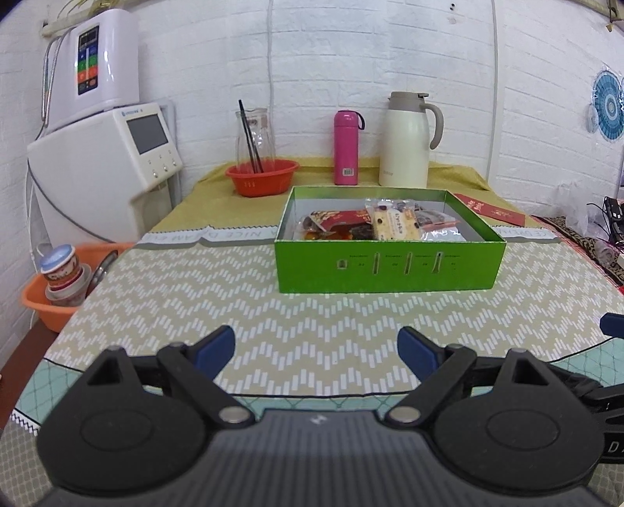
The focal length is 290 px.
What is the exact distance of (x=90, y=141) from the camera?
48.6cm

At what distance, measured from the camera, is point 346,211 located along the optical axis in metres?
0.416

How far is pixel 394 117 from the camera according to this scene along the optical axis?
644 mm

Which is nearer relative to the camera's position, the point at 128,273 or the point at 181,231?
the point at 128,273

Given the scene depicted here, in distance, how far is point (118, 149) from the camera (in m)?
0.509

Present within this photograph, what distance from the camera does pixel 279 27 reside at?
0.587 m

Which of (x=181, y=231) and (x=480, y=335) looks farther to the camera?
(x=181, y=231)

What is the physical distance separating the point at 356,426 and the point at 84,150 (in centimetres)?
79.5

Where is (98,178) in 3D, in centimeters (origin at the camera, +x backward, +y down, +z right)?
(-53.5, -20.0, -54.6)

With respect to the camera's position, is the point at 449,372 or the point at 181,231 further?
the point at 181,231

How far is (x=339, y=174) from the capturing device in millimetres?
733

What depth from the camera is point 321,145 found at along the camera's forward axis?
763 millimetres

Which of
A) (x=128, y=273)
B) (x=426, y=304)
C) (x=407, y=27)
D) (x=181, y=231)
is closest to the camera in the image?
(x=426, y=304)

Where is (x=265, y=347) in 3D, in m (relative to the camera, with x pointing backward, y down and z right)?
(-0.267, 0.084, -0.054)

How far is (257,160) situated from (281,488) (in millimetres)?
698

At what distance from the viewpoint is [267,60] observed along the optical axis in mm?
637

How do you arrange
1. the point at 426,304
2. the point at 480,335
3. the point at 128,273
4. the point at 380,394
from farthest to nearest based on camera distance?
the point at 128,273 > the point at 426,304 > the point at 480,335 > the point at 380,394

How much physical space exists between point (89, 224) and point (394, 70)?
0.927 m

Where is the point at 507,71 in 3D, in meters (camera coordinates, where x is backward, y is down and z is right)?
(-0.619, -0.585, 0.577)

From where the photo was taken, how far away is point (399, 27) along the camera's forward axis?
1.923 ft

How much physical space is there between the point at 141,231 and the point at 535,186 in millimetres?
1253

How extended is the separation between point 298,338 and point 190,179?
711 mm

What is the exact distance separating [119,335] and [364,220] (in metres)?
0.337
